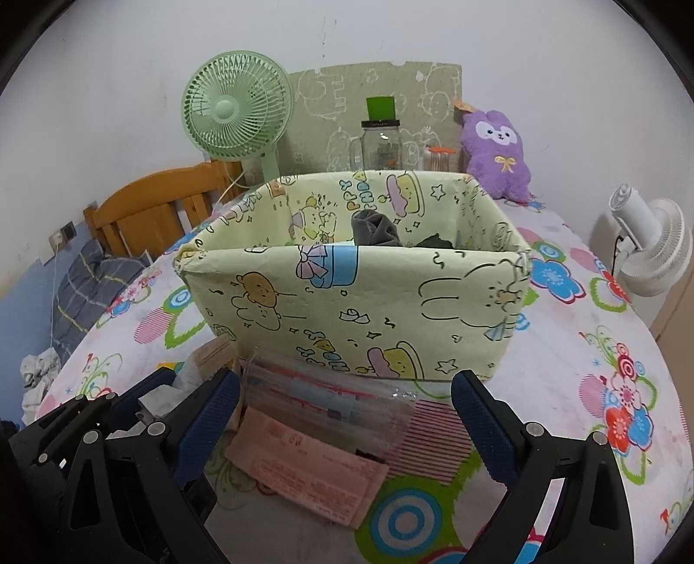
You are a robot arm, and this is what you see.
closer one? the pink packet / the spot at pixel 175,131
The pink packet.

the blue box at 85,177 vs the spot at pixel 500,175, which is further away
I can't find the blue box in this picture.

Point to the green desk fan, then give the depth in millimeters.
234,117, 341 millimeters

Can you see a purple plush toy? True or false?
True.

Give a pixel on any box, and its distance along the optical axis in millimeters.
356,304, 128 millimeters

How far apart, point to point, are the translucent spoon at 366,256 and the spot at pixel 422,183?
I can't find the translucent spoon in this picture.

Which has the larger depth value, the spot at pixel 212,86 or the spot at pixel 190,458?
The spot at pixel 212,86.

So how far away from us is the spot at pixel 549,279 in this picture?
231 millimeters.

